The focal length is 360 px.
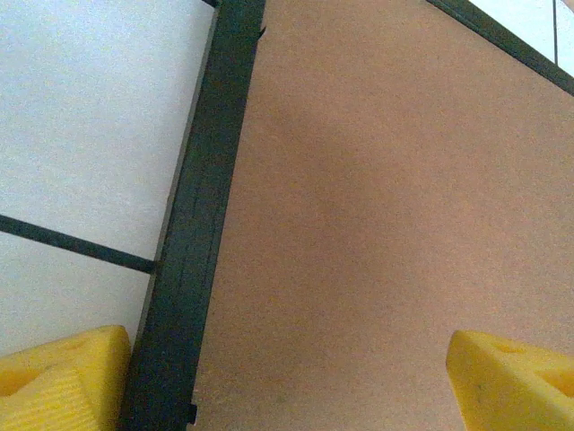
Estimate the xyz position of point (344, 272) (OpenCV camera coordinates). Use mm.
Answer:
(22, 21, 133)

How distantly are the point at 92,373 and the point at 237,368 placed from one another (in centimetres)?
4.3

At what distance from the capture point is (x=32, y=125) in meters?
0.10

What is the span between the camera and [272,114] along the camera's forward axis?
13.2cm

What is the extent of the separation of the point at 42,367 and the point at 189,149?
67 millimetres

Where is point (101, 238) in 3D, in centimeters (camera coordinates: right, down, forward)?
(-5.2, 0.6, 9.9)

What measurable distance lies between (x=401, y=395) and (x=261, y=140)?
0.11 m

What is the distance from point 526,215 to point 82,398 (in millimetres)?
221

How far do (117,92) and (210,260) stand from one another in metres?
0.06

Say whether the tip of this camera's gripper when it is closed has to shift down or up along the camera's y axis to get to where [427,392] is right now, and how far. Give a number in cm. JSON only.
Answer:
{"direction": "down", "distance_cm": 3.6}

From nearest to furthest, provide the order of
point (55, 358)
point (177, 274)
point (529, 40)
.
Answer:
point (55, 358) < point (177, 274) < point (529, 40)

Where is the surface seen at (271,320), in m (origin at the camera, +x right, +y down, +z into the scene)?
(-0.005, 0.033, 0.116)

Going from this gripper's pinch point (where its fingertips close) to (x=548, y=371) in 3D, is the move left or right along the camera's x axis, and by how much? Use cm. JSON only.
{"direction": "right", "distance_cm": 5.1}

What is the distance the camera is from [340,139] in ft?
0.47

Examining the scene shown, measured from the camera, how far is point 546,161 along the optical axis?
8.64 inches

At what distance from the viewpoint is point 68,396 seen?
6.8 cm

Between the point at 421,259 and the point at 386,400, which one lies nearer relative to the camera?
the point at 386,400

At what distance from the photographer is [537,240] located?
0.20 meters

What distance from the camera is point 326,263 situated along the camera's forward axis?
0.13m

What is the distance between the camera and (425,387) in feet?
0.46

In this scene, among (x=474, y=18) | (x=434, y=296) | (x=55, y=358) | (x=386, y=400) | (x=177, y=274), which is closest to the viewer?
(x=55, y=358)

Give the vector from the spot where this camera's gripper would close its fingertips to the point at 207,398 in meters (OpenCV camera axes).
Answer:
(-0.024, 0.018, 0.007)

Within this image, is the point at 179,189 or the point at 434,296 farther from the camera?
the point at 434,296

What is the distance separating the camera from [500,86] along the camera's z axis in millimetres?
212

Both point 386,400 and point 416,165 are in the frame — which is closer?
point 386,400

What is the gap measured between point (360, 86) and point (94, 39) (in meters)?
0.10

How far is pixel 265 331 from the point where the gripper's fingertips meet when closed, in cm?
2.2
